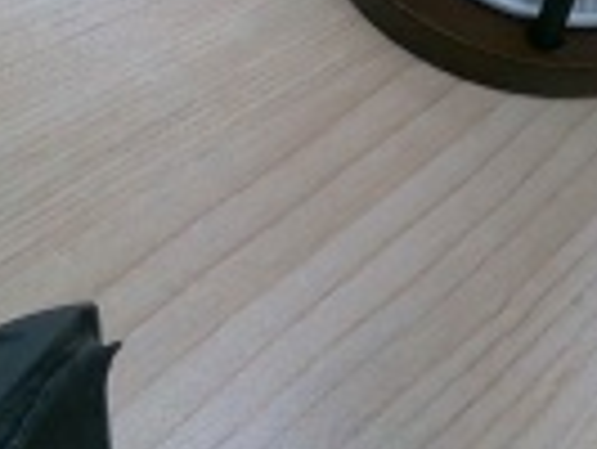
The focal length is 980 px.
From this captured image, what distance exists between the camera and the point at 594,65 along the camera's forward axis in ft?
0.735

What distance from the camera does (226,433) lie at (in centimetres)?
17.5

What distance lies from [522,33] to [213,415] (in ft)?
0.376

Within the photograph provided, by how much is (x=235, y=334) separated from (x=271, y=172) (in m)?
0.040

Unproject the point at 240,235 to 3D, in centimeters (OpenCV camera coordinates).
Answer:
(-1.2, 0.3, 20.0)

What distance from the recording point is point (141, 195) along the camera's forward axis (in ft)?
0.669

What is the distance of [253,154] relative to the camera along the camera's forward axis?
0.213m

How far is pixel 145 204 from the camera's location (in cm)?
20.2

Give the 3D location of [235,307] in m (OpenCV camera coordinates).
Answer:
(-0.012, 0.016, 0.190)

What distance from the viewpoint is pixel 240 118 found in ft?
0.715

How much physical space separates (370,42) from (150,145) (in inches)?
2.38

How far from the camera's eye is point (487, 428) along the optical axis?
0.179 m

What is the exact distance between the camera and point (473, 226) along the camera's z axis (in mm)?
207

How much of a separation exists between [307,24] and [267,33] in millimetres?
10

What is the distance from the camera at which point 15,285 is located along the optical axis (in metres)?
0.189

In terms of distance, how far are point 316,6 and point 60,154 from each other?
7.4cm

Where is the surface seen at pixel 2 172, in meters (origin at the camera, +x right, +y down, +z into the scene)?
(-0.060, -0.010, 0.204)

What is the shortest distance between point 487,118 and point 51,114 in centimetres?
9.6
